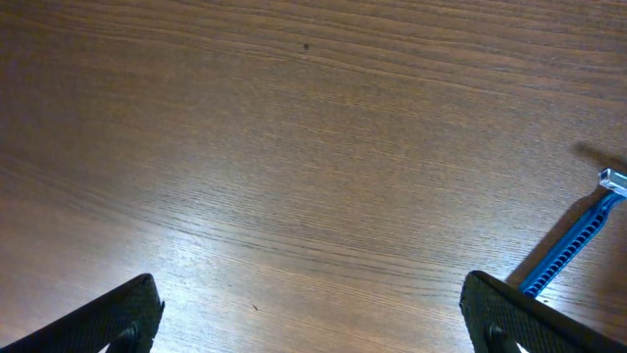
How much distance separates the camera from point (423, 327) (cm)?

27.5

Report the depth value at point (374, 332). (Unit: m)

0.288

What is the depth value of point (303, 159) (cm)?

24.9

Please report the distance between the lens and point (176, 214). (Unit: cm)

29.4

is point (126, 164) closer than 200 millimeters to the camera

No.

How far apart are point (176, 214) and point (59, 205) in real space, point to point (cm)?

13.9

